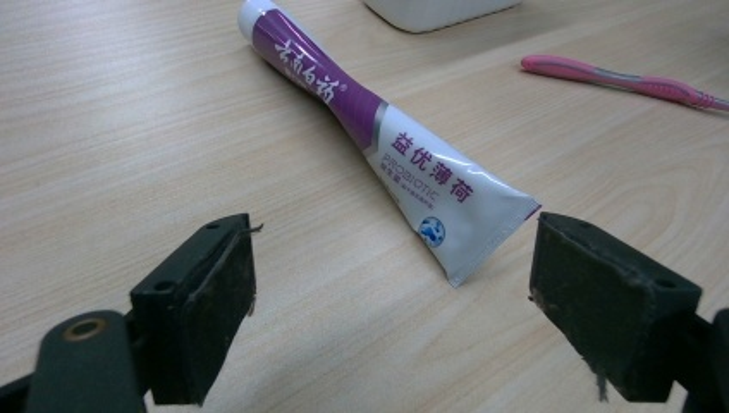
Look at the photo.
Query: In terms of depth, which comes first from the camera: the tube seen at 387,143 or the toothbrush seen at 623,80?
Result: The tube.
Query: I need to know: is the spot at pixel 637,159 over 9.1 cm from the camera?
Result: Yes.
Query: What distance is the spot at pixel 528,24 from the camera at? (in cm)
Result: Around 30.0 cm.
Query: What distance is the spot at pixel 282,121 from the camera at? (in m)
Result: Around 0.199 m.
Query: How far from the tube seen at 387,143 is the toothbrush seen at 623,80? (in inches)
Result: Around 8.0 in.
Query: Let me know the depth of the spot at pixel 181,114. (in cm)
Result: Around 19.2 cm.
